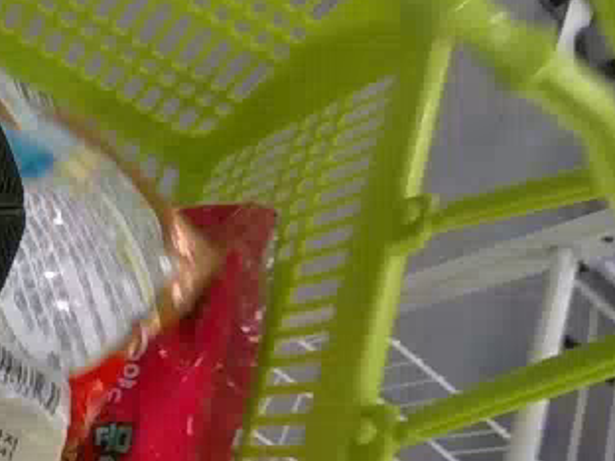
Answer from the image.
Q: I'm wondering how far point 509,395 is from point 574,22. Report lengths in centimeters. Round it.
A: 242
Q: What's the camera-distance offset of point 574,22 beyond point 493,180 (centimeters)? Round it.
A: 40
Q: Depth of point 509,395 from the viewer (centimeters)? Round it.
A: 20
